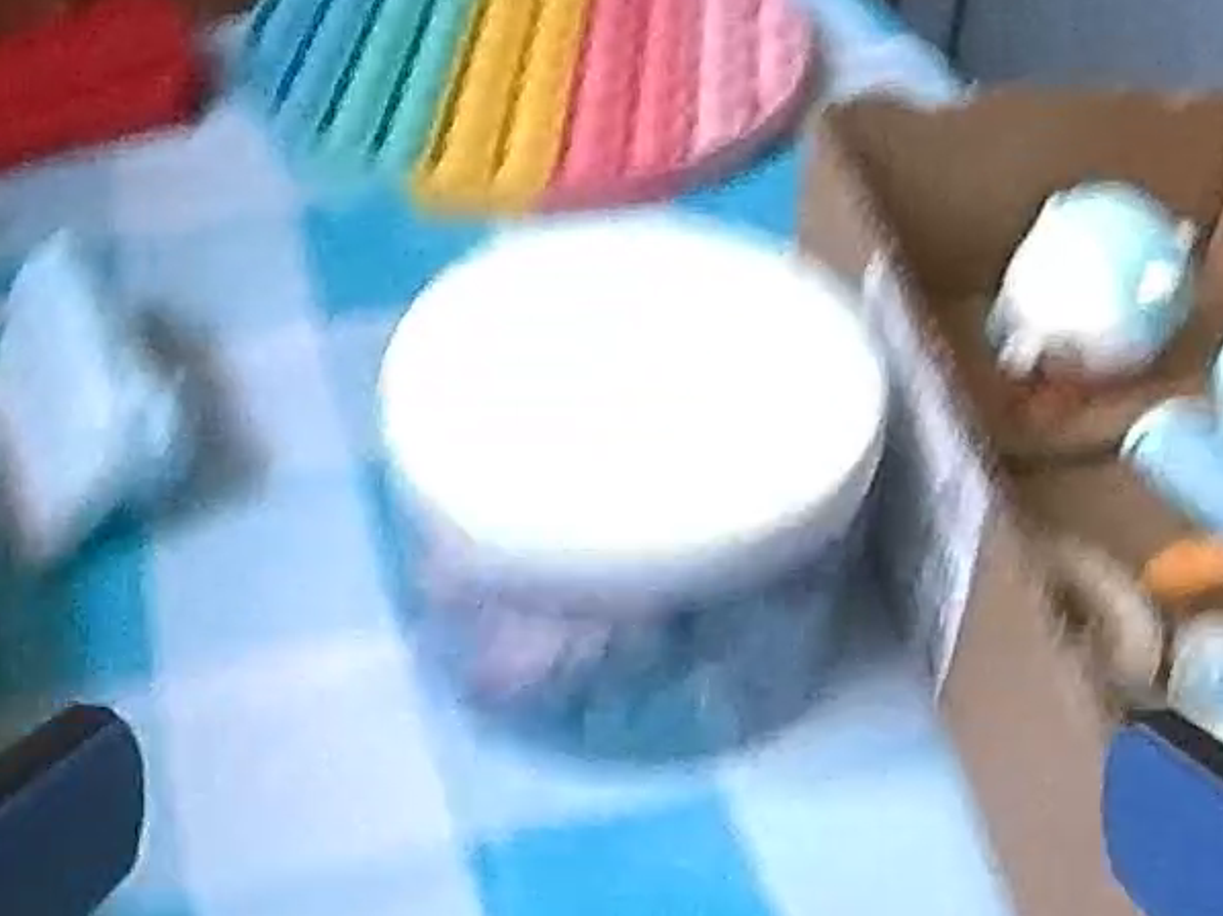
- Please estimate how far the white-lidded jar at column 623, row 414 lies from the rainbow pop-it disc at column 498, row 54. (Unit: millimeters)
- Estimated: 253 mm.
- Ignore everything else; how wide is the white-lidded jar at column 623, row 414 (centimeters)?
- 8.9 cm or so.
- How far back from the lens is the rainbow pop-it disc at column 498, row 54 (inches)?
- Around 20.1 in.
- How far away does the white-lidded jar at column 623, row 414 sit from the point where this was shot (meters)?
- That's 0.290 m.
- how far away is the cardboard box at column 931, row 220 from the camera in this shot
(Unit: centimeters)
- Estimated at 39.3 cm.
